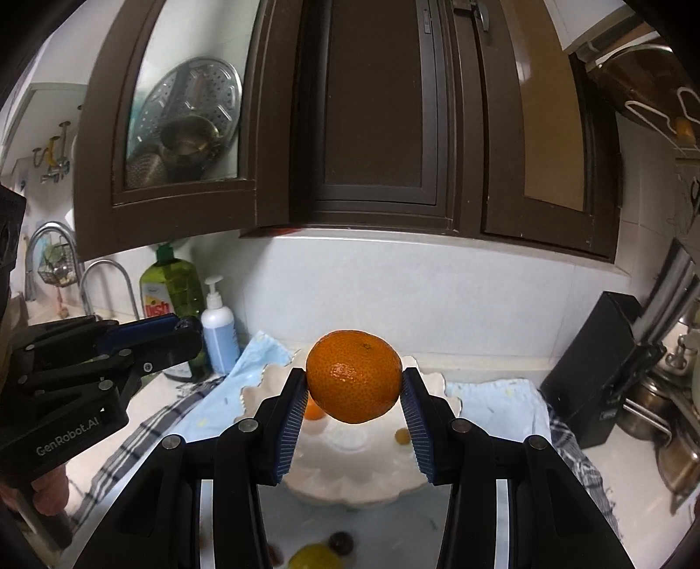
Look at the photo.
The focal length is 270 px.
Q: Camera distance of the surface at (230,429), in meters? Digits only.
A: 0.074
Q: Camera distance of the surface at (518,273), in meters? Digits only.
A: 0.376
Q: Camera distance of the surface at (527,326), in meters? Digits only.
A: 0.404
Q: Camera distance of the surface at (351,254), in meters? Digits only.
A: 0.406
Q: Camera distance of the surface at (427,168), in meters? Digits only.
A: 0.477
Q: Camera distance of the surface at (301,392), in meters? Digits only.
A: 0.108
